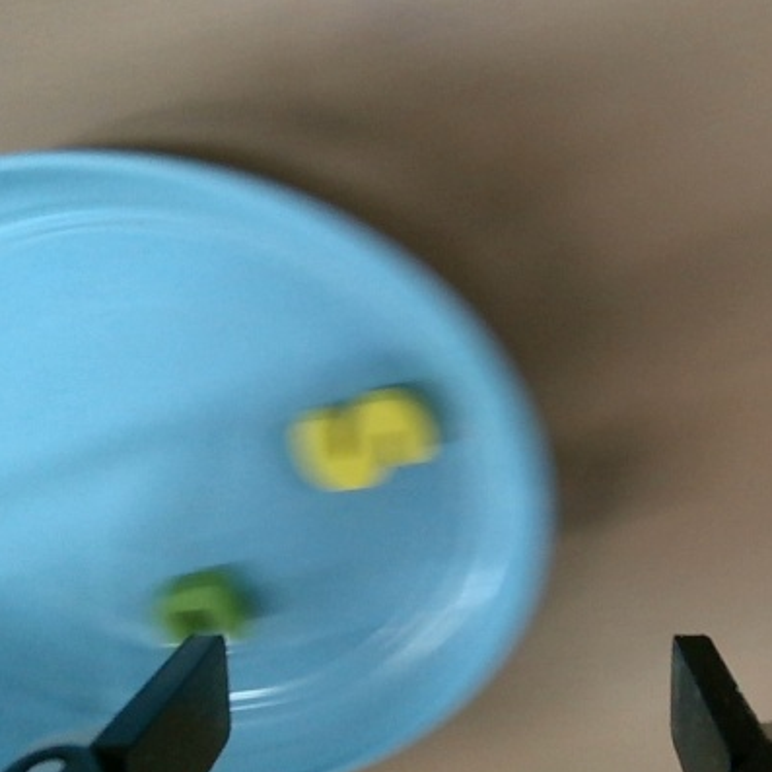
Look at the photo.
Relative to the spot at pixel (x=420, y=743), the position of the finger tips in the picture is higher.
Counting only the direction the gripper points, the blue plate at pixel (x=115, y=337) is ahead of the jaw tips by 0.9 in.
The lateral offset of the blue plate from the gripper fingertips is 3.3 in left.
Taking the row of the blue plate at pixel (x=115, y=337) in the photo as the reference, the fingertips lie below it.
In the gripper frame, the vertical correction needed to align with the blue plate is 2.7 in up.
